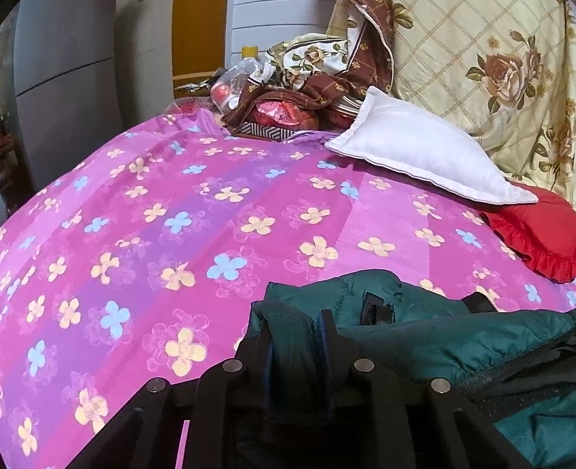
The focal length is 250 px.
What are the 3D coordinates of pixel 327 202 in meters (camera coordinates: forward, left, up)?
(0.347, -0.055, 0.045)

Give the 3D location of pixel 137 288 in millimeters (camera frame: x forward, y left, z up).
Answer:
(219, 154, -52)

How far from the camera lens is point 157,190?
366 mm

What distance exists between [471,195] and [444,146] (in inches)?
4.45

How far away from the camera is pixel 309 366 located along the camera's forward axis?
99 millimetres

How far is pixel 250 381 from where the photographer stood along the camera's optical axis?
0.244 ft

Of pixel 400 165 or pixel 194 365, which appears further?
pixel 400 165

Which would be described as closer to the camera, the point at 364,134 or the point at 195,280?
the point at 195,280

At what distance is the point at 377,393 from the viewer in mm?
61

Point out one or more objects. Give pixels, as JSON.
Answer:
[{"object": "teal jacket", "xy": [422, 326]}]

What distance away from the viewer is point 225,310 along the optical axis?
20.8 centimetres

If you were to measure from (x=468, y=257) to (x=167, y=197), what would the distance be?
1.441ft

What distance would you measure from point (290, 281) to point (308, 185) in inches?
7.57

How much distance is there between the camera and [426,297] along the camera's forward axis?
0.593 ft

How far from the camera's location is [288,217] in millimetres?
315

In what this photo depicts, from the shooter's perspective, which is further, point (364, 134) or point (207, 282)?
point (364, 134)

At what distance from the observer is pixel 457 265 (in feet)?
0.861

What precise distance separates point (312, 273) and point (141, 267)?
0.186 meters
